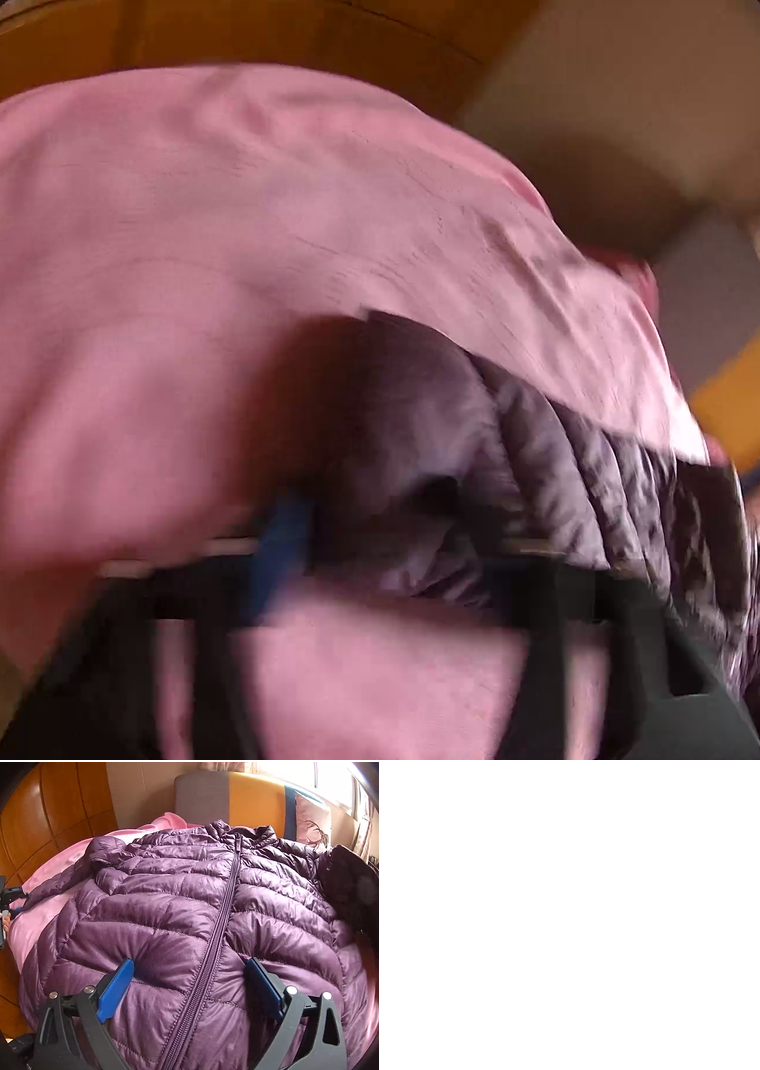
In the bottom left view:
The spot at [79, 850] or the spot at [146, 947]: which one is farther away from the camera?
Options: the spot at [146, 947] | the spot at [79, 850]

the spot at [79, 850]

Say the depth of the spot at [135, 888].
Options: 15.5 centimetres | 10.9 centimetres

15.5 centimetres

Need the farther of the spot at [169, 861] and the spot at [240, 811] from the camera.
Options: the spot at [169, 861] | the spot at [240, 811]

the spot at [240, 811]

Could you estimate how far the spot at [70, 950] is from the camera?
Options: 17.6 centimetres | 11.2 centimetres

11.2 centimetres

